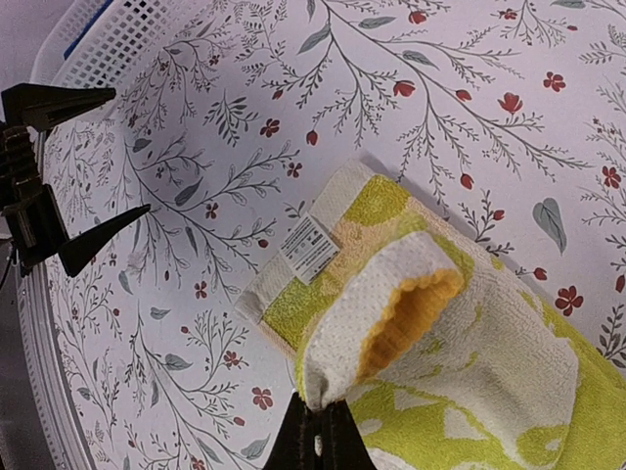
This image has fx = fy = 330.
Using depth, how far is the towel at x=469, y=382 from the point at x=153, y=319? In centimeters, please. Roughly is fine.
About 25cm.

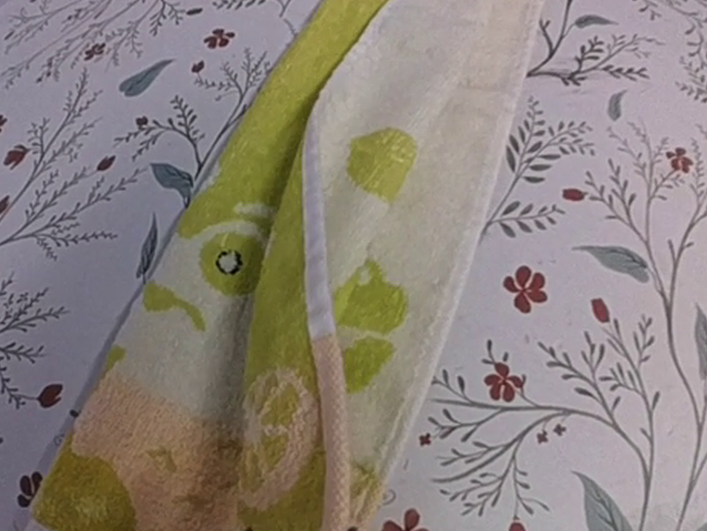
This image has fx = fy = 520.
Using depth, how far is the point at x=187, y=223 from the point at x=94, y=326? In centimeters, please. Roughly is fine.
About 6cm.

